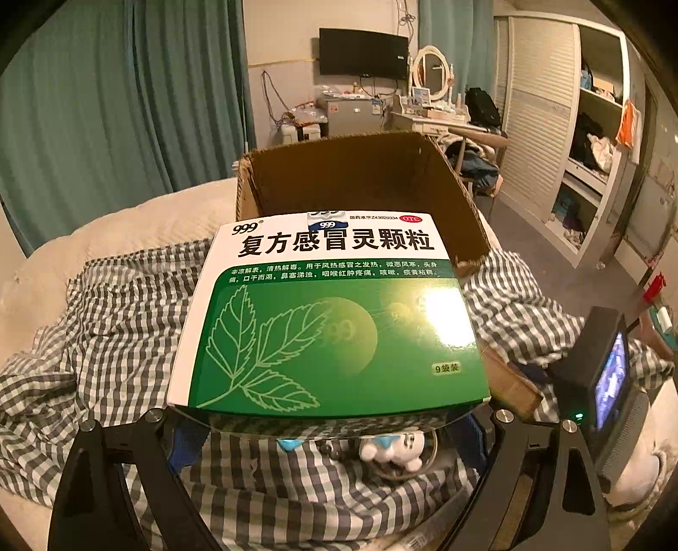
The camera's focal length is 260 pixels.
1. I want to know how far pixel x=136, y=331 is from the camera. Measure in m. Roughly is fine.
Its depth is about 0.27 metres.
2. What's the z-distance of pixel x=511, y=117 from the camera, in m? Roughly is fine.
Around 1.61 metres.
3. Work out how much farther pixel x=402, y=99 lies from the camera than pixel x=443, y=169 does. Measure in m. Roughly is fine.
That's about 1.33 metres.
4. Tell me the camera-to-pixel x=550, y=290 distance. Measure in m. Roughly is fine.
1.25 metres from the camera.
